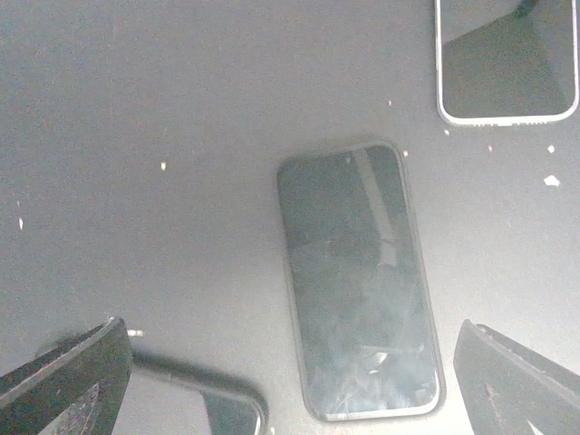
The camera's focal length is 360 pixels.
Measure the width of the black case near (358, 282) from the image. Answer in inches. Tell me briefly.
Somewhere near 3.1 in.
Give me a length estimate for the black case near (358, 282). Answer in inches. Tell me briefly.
6.0 in or so.
